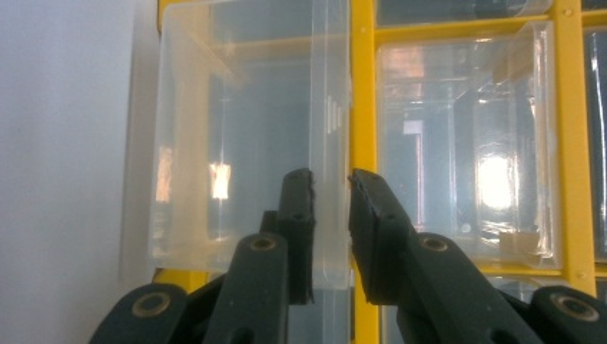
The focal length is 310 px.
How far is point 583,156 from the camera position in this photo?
0.461ft

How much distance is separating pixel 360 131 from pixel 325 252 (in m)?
0.082

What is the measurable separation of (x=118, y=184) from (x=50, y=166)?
0.112 ft

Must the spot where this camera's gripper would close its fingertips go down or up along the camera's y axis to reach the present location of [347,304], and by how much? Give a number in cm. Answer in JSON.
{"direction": "down", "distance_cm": 5.7}

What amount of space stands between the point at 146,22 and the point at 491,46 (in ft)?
0.600

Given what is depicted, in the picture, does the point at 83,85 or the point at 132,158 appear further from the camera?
the point at 132,158

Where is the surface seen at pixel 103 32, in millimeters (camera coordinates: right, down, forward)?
(-89, -63, 139)

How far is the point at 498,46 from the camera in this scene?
0.159m

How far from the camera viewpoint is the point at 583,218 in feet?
0.457

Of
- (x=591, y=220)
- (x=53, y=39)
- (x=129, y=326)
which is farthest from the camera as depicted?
(x=591, y=220)

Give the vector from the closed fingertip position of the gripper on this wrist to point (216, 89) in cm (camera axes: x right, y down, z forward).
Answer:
(-4.9, -4.5, 3.2)

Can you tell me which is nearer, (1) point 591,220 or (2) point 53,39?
(2) point 53,39

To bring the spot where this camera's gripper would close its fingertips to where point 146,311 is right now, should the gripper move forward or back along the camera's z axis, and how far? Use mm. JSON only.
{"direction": "back", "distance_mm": 58}

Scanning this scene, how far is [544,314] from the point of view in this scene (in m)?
0.054

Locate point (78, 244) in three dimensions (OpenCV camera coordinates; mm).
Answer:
(-92, 30, 126)

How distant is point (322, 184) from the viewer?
0.098 m

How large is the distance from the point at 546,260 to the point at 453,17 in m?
0.129

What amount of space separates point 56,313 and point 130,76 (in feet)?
0.357

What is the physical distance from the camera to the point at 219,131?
14.3 cm

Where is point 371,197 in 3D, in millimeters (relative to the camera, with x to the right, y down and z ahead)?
(17, 6, 76)

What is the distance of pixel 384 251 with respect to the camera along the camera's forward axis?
67 mm

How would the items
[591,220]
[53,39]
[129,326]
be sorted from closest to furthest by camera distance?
[129,326], [53,39], [591,220]

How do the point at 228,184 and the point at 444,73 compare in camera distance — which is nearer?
the point at 228,184

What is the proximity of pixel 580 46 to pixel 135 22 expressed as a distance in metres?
0.216

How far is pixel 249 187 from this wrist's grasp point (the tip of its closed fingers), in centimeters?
4.5

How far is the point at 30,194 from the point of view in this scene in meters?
0.108

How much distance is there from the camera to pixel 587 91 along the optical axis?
0.487 feet
